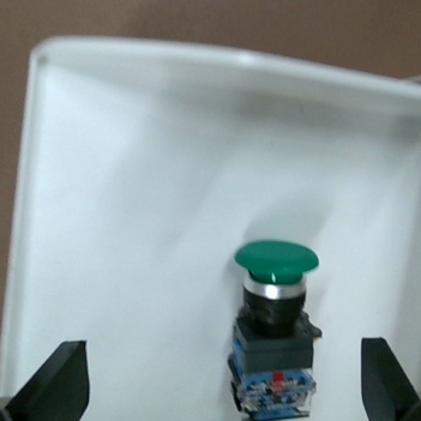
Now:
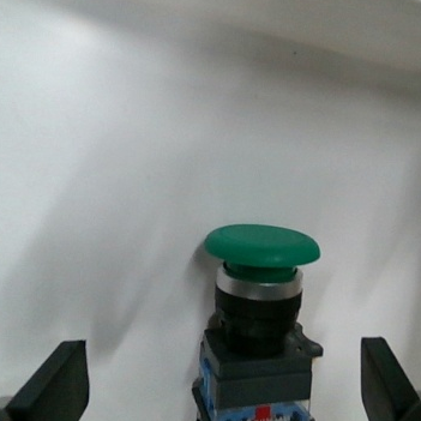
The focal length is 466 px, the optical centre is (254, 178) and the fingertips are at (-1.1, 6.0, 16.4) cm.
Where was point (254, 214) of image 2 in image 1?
[273, 232]
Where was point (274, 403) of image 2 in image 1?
[286, 370]
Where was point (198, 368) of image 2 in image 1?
[231, 344]
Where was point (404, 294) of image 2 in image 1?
[391, 292]
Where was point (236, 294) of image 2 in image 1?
[257, 293]
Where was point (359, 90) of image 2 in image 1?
[353, 135]
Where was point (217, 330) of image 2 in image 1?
[245, 318]
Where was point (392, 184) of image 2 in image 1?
[381, 206]
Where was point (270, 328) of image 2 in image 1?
[282, 317]
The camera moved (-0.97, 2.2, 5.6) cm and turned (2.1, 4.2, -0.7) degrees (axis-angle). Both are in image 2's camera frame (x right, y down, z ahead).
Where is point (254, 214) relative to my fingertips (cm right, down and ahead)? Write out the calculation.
In image 1: (273, 232)
Lens distortion: small
With the camera's turn undone = (273, 232) rotated by (-2.1, -4.2, 0.7) degrees = (238, 249)
Parallax in y = 249 − 214 = 35 px
Pixels from centre = 249 − 178 = 71 px
Depth = (focal length × move down − pixels from centre × move ahead) ÷ parallax = (466 × 2.2 − 71 × 5.6) ÷ 35 = (1025.2 − 397.6) ÷ 35 = 627.6 ÷ 35 = 17.9 cm
Right of the camera = (x − centre x) × depth ÷ focal length = (254 − 254) × 17.9 ÷ 466 = 0.0 cm
Down from the camera = (y − centre y) × depth ÷ focal length = (214 − 178) × 17.9 ÷ 466 = 1.4 cm
Offset = (right, down, depth) − fingertips = (0.0, 1.4, 17.9) − (-1.1, 6.0, 16.4) = (1.1, -4.6, 1.5) cm
Between the fingers? no
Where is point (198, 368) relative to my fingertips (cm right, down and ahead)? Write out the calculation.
In image 1: (231, 344)
Lens distortion: small
With the camera's turn undone = (231, 344) rotated by (-2.1, -4.2, 0.7) degrees = (194, 364)
Parallax in x = 194 − 198 = -4 px, too small to triangulate
Estimated depth ≈ 18.0 cm
Right of the camera = (x − centre x) × depth ÷ focal length = (198 − 254) × 18.0 ÷ 466 = -2.2 cm
Down from the camera = (y − centre y) × depth ÷ focal length = (368 − 178) × 18.0 ÷ 466 = 7.3 cm
Offset = (right, down, depth) − fingertips = (-2.2, 7.3, 18.0) − (-1.1, 6.0, 16.4) = (-1.1, 1.3, 1.6) cm
Between the fingers? maybe
